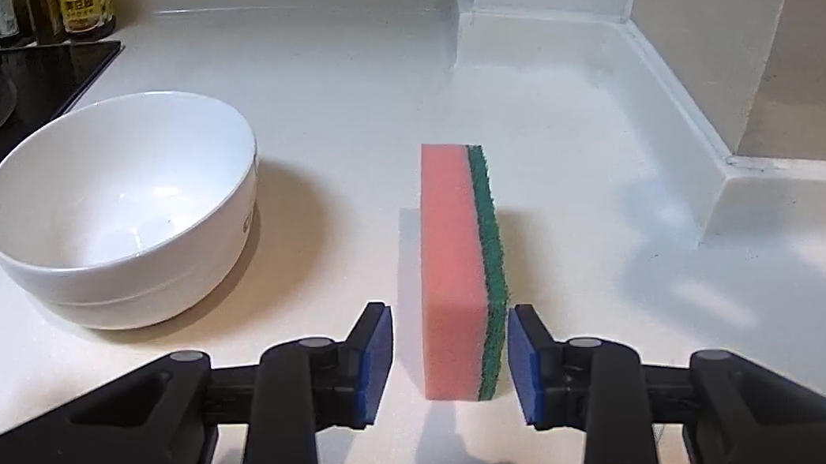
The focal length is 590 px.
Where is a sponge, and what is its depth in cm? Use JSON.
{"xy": [464, 272], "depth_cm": 23.2}
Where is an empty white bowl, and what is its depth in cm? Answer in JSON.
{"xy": [125, 209], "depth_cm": 32.9}
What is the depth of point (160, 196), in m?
0.336
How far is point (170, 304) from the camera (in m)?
0.249
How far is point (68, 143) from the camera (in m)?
0.304
